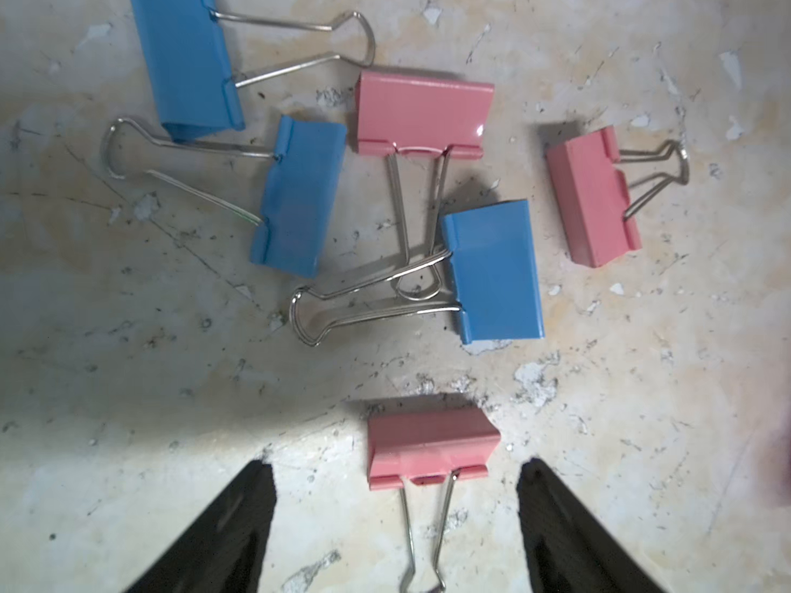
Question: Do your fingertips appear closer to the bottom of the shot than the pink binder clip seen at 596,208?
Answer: Yes

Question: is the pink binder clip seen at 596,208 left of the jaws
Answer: No

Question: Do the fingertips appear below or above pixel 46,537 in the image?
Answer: Above

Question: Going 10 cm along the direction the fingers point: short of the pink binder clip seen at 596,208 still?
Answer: No

